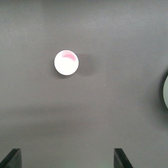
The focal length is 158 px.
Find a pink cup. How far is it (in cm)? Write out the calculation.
Pixel: (66, 62)
Opposite edges: (66, 50), (66, 75)
Span in the image = 75 - 50 = 25 px
True span ~ 8.1 cm
Distance = focal length * true span / span in the image = 158 * 8.1 / 25 = 51.2 cm
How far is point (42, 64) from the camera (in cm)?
58.4
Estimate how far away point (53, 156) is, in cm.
68.8
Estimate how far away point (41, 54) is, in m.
0.574
